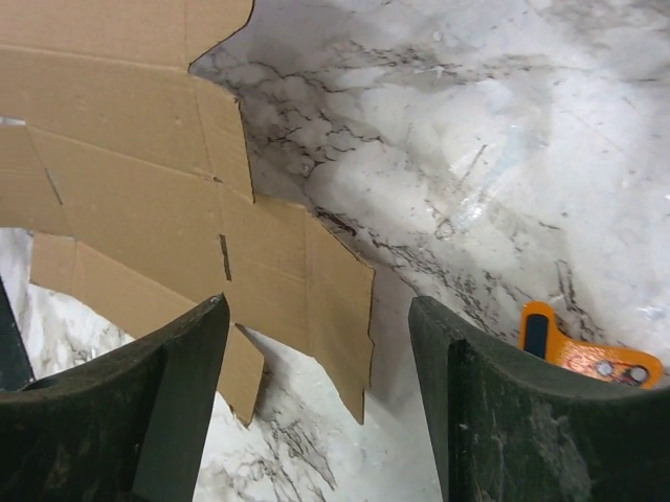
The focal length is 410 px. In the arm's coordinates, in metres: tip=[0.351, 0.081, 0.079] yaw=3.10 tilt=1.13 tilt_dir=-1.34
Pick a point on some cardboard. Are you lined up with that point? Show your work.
Cardboard: pixel (124, 166)
Where the gripper would land if lowered straight down: (347, 305)
Gap right in the picture ≈ -0.133 m
Gap up in the picture ≈ 0.082 m
Picture right, in the arm's axes = (cos(yaw), sin(yaw)) = (cos(3.10), sin(3.10)) = (-0.999, 0.042)
Picture up, in the arm's axes = (-sin(yaw), cos(yaw)) = (-0.042, -0.999)
Move = gap right × picture right + gap up × picture up = -0.133 × (-0.999, 0.042) + 0.082 × (-0.042, -0.999) = (0.129, -0.088) m
Goal = tip + move = (0.351, 0.081) + (0.129, -0.088) = (0.480, -0.007) m
Length of the move = √(0.129² + (-0.088)²) = 0.156 m
Lined up (within 0.02 m)? 0.156 ≥ 0.02, so no
